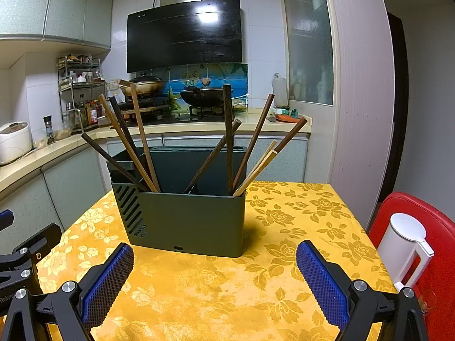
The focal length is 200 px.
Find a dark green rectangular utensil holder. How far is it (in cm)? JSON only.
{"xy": [203, 221], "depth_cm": 29.2}
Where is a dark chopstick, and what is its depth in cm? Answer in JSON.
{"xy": [85, 136], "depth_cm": 22.2}
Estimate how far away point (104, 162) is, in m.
1.103
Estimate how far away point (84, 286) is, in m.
0.061
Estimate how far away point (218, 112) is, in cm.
120.8
